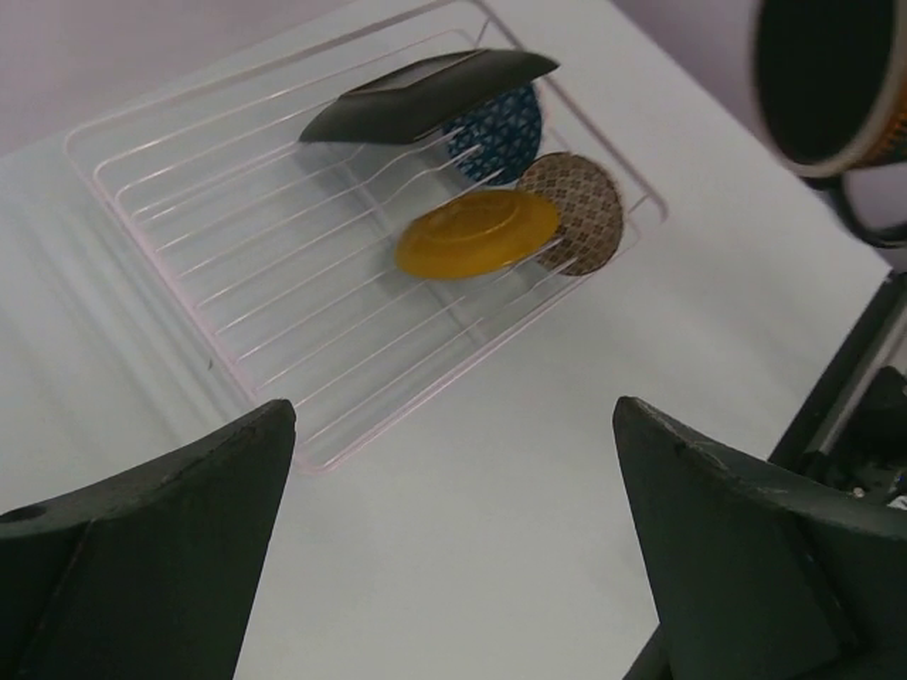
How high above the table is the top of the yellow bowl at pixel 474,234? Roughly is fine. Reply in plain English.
It reaches 4 inches.
